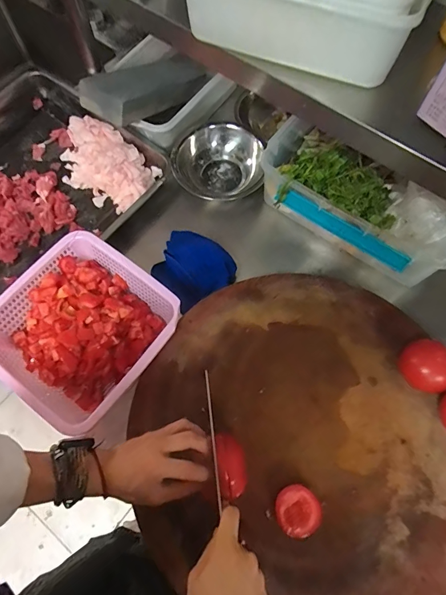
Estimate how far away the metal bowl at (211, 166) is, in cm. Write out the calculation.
Edges: (170, 159), (261, 159)
True size ≈ 18.5 cm
Size in pixels = 261 - 170 = 91 px
Focal length ≈ 370 px
Depth = focal length * true size / size in pixels = 370 * 18.5 / 91 = 75.2 cm
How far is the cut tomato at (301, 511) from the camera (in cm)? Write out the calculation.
Edges: (297, 483), (297, 539)
True size ≈ 7.1 cm
Size in pixels = 539 - 483 = 56 px
Depth = focal length * true size / size in pixels = 370 * 7.1 / 56 = 46.9 cm
